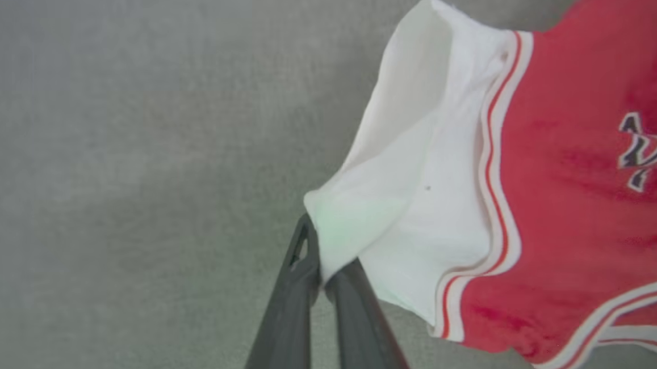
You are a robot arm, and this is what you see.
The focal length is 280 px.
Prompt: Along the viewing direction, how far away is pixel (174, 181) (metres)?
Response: 0.199 metres, roughly.

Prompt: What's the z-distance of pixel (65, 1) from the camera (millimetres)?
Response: The depth is 242 millimetres.

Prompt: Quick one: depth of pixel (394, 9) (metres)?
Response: Depth: 0.230 metres.

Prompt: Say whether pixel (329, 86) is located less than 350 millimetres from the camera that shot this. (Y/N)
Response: Y

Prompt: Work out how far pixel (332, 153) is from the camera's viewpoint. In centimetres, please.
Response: About 20.3 centimetres from the camera.

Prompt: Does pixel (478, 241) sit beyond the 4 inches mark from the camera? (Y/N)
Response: Y

